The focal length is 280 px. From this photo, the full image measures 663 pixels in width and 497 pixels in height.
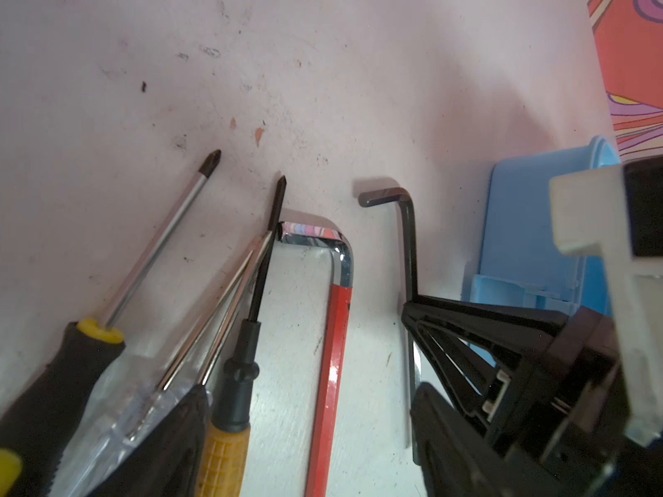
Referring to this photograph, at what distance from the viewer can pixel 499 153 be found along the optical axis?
0.281m

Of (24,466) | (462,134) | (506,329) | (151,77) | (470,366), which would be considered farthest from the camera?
(462,134)

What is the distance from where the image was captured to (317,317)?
160 mm

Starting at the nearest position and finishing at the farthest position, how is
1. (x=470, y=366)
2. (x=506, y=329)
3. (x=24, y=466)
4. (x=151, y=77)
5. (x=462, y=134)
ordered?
(x=24, y=466) → (x=151, y=77) → (x=506, y=329) → (x=470, y=366) → (x=462, y=134)

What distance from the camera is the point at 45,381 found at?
78 mm

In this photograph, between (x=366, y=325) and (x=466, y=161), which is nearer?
(x=366, y=325)

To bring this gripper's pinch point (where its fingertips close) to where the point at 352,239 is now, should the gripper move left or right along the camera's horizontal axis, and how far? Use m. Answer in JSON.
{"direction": "right", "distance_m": 0.021}

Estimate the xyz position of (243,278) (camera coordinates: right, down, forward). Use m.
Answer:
(-0.041, 0.013, 0.125)

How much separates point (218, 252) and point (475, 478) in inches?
4.30

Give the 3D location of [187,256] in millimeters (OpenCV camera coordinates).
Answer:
(-61, 3, 112)

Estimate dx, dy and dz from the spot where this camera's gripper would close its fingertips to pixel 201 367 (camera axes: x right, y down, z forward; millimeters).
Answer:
(-48, -2, 22)

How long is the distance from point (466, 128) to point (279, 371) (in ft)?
0.744

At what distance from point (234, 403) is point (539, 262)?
245 millimetres

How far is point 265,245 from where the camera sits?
128mm

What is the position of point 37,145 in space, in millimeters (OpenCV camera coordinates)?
(-94, -31, 80)

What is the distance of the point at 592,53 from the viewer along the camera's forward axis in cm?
44.3

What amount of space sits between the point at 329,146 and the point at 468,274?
0.186 metres

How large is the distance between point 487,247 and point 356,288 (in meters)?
0.163

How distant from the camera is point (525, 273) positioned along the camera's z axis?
0.243 m

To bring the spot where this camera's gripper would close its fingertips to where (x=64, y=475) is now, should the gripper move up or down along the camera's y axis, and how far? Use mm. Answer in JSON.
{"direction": "down", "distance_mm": 27}

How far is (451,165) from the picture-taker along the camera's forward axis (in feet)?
0.758

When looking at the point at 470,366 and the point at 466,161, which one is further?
the point at 466,161

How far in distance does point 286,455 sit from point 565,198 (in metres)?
0.177

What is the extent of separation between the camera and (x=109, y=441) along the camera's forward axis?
0.100 metres

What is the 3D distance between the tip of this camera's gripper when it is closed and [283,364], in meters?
0.058

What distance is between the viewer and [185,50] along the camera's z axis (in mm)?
104

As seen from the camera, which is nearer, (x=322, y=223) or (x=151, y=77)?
(x=151, y=77)
